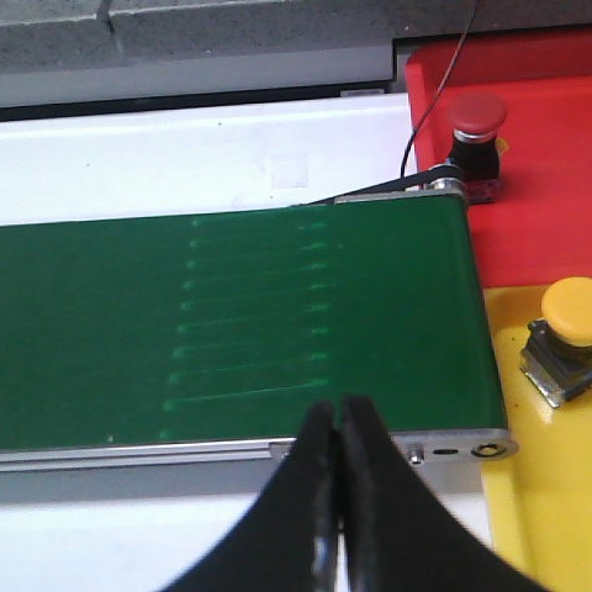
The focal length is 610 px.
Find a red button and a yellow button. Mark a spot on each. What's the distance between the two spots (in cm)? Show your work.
Red button: pixel (479, 111), depth ≈ 39.2 cm
Yellow button: pixel (582, 311), depth ≈ 29.6 cm
Gap in the image plane ≈ 12.7 cm
Depth gap = 39.2 - 29.6 = 9.6 cm
Distance = √(gap in the image plane² + depth gap²) = √(12.7² + 9.6²) = 15.9 cm
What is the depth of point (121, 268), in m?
0.351
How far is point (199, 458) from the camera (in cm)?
29.2
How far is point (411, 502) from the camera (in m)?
0.077
